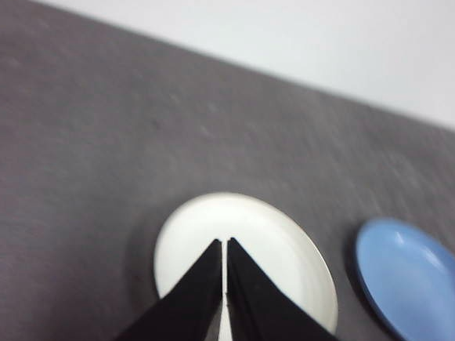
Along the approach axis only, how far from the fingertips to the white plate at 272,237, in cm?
about 27.8 centimeters

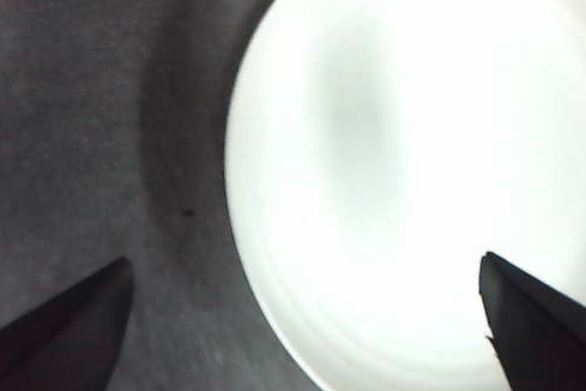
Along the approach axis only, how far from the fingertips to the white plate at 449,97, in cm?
about 12.8 centimeters

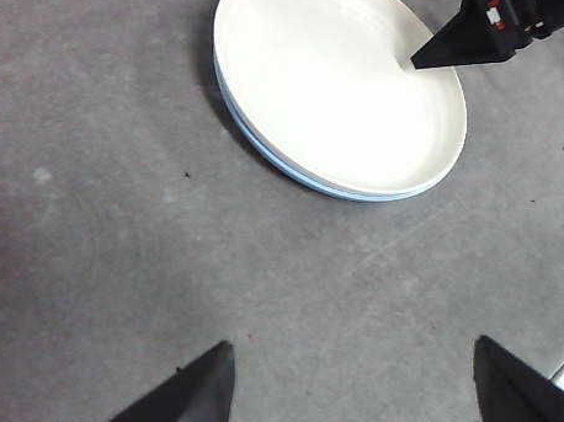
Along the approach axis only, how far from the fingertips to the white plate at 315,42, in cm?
about 36.8 centimeters

